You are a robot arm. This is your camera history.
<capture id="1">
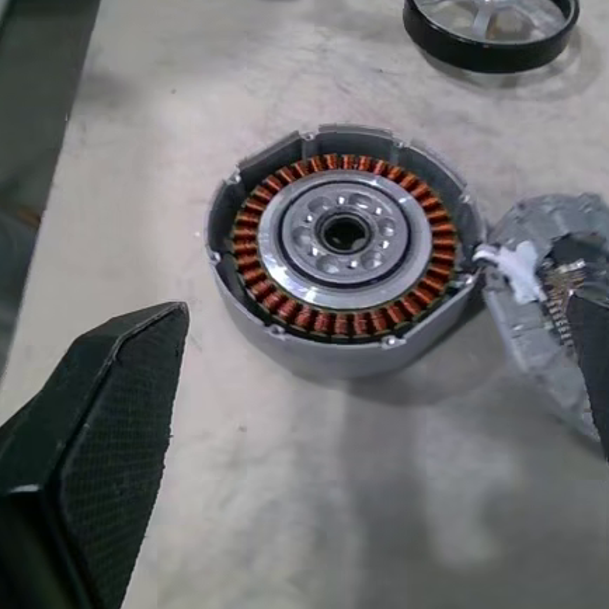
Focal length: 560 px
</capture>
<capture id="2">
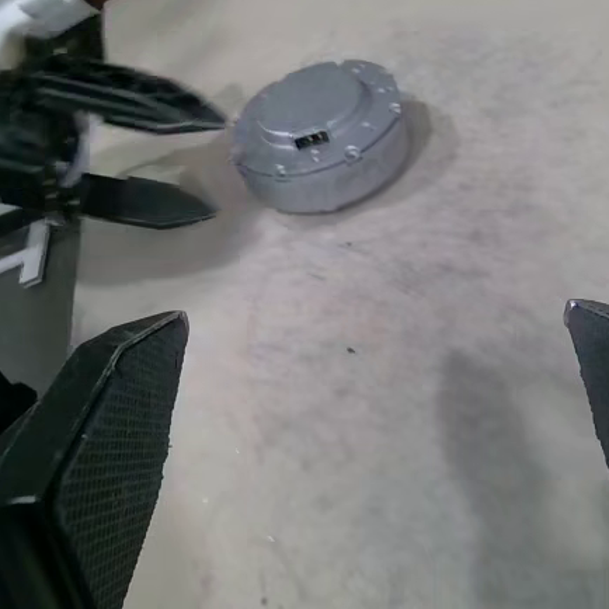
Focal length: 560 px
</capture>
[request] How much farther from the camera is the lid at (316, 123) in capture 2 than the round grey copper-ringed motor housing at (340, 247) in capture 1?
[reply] 6.5 cm
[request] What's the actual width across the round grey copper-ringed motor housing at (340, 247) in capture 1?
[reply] 9.3 cm
